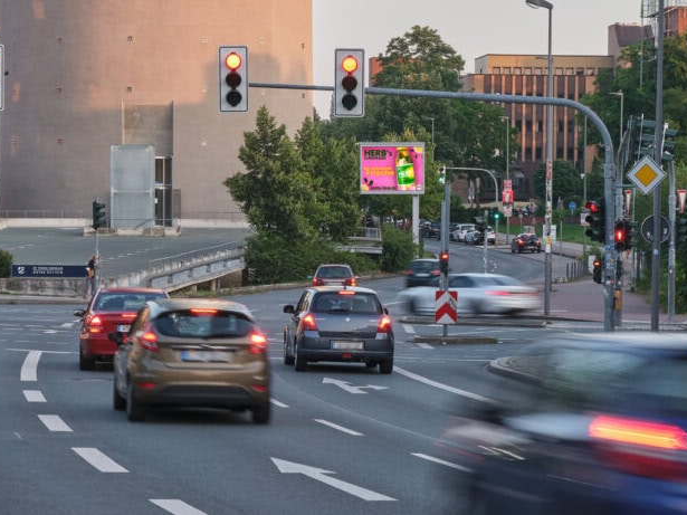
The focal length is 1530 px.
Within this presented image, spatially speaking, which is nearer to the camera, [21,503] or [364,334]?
[21,503]

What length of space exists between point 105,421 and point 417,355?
16.4 meters

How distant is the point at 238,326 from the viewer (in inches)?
725

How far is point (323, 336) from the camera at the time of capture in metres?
28.1

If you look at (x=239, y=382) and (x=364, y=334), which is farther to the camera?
(x=364, y=334)

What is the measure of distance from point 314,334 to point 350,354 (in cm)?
75

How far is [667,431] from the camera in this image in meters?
6.96

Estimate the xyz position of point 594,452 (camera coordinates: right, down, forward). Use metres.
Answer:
(1.21, 0.94, 7.36)

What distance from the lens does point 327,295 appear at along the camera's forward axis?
28.3 meters

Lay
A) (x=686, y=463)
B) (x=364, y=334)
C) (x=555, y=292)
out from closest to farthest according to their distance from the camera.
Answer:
(x=686, y=463) → (x=364, y=334) → (x=555, y=292)

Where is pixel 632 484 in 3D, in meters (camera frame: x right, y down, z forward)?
(1.32, 1.03, 6.99)

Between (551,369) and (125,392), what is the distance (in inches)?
451

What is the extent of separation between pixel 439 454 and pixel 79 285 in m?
54.8

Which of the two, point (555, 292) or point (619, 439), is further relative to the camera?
point (555, 292)

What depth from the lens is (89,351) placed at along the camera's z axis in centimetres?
2767

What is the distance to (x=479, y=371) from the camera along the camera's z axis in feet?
98.0

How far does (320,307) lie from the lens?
28.3m

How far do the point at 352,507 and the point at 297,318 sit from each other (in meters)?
17.0

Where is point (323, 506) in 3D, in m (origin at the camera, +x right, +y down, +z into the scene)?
(-0.16, 1.94, 11.95)

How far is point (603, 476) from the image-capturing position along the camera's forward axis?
7.22m

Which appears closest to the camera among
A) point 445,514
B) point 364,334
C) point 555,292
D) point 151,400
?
point 445,514

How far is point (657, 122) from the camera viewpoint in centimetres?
3869

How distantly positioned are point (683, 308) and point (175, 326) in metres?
38.2
